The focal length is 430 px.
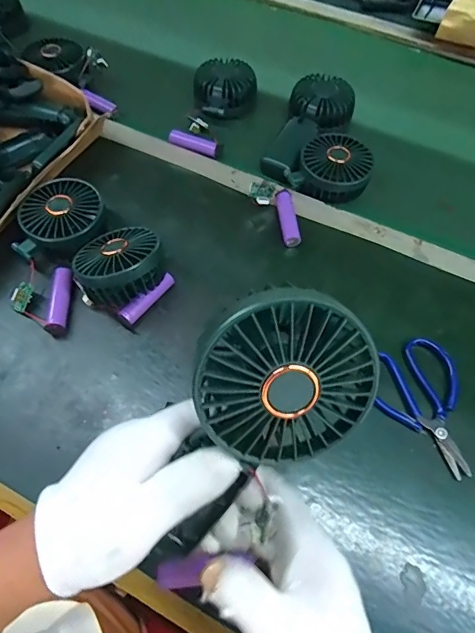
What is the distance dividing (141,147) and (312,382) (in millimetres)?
471

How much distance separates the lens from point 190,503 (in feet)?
0.720

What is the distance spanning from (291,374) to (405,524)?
244mm

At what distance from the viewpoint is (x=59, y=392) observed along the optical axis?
406mm

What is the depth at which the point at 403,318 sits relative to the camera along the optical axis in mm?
442

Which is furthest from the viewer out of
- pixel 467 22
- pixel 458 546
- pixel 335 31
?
pixel 335 31

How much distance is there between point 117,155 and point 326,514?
0.471 metres

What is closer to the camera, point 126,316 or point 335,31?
point 126,316

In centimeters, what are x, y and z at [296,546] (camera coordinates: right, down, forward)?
(3.5, 13.9, 26.1)

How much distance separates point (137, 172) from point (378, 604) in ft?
1.646

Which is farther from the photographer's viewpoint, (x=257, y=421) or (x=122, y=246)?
(x=122, y=246)

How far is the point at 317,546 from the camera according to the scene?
0.263 meters

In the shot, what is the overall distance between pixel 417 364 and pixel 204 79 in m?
0.469

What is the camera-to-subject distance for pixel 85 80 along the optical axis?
605 millimetres

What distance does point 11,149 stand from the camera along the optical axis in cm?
53.6

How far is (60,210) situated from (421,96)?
24.51 inches

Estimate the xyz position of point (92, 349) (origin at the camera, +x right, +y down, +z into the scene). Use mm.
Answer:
(-144, 32, 429)

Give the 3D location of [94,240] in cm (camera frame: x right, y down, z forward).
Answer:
(-14.6, -7.7, 44.3)

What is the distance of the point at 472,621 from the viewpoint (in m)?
0.325

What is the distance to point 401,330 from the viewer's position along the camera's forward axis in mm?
436

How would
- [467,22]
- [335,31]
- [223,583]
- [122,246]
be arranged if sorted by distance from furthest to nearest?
[335,31], [467,22], [122,246], [223,583]

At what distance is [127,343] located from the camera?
43.3 cm

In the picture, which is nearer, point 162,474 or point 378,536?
point 162,474
